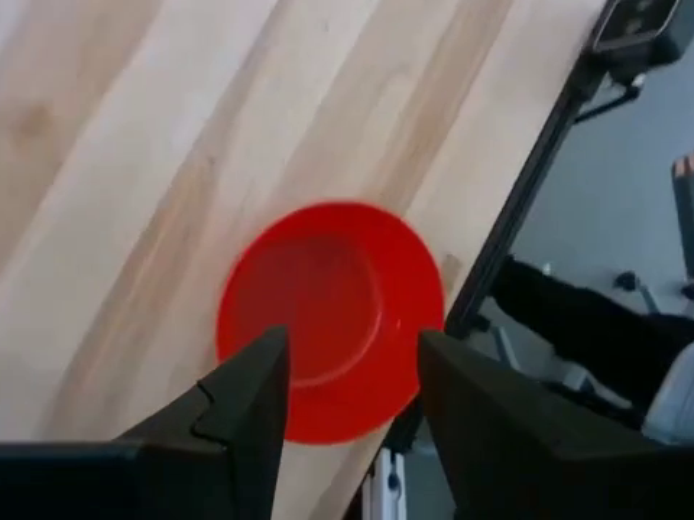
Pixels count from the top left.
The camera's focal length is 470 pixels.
| distance the spot at x=233, y=436 to the red bowl at pixel x=333, y=318 | 0.217 m. |
| camera-to-red bowl at pixel x=333, y=318 distance | 0.275 m. |
| est. distance the spot at x=54, y=39 to the spot at x=399, y=387 | 0.238 m. |
